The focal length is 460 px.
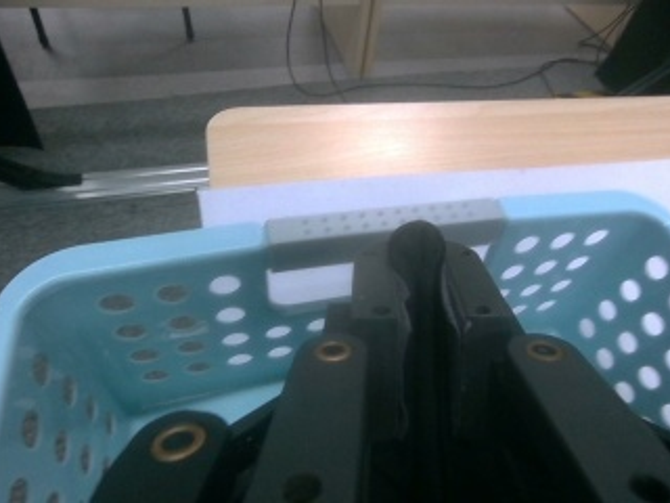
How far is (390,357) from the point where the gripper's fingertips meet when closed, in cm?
3.7

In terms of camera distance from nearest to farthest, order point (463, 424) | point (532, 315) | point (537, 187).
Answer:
1. point (463, 424)
2. point (532, 315)
3. point (537, 187)

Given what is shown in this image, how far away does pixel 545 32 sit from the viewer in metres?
1.82

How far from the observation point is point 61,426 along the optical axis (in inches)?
5.06

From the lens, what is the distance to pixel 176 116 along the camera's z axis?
1272 millimetres

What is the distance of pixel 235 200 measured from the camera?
250 mm

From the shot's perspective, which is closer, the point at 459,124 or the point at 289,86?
the point at 459,124

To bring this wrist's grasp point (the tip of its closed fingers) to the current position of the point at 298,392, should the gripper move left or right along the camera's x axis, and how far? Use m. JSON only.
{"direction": "left", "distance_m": 0.023}

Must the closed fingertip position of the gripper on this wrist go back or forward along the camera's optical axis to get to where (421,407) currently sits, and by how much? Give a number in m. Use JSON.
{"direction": "back", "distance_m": 0.031}

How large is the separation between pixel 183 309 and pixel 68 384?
37 mm

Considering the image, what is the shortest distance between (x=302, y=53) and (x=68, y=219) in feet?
2.93

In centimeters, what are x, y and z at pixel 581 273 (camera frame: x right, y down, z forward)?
(10.3, 0.9, 18.3)

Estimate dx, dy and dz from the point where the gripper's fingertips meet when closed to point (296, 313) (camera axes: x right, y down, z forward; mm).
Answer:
(-32, 14, 51)

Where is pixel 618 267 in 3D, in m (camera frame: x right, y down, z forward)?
(0.113, 0.006, 0.173)

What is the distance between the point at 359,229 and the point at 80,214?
1072 mm

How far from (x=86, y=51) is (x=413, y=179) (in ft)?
4.85

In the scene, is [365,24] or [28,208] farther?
[365,24]

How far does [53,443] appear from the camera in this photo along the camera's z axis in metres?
0.12

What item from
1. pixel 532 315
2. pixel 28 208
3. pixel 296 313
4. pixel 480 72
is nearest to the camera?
pixel 296 313

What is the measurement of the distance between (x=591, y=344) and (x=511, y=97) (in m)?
1.53

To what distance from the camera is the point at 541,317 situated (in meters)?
0.21

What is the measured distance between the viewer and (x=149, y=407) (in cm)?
18.2

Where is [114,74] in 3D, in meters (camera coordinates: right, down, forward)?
(-0.633, -0.510, 1.353)

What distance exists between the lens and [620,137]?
36.0 centimetres

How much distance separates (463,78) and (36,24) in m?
1.34

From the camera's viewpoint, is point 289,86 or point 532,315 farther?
point 289,86

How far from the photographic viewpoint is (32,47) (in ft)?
4.55
